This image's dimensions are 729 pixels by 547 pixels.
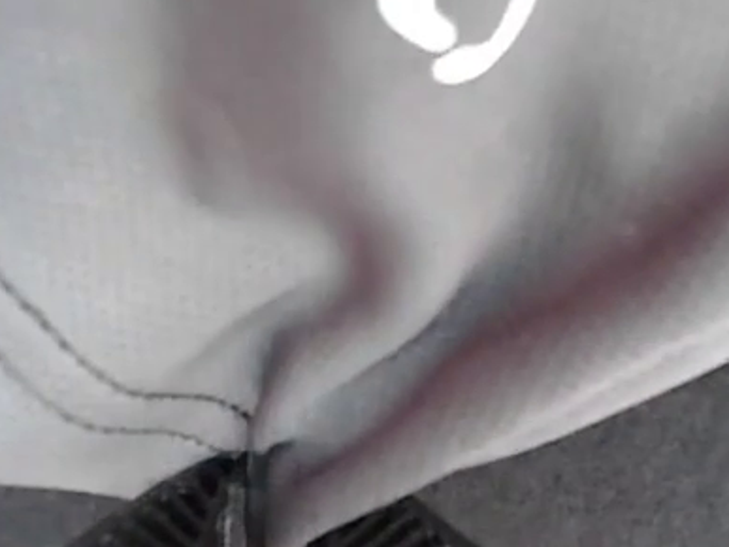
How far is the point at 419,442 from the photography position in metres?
0.15

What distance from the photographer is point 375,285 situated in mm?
146

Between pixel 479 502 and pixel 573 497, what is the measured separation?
0.053 feet

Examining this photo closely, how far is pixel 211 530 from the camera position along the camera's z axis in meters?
0.13

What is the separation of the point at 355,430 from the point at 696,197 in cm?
6.9

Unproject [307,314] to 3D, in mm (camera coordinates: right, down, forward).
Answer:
(-10, 7, 150)

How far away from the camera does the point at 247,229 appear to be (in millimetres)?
141

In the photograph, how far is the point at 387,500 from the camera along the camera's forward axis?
0.471 ft

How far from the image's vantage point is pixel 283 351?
15.2 cm

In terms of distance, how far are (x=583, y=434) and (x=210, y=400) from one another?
67 mm

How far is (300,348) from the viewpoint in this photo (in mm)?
151

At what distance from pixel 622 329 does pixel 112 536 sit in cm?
8.8

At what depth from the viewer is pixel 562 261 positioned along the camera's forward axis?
146 mm

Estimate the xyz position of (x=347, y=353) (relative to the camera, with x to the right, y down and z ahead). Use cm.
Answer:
(-0.3, 1.4, 15.1)
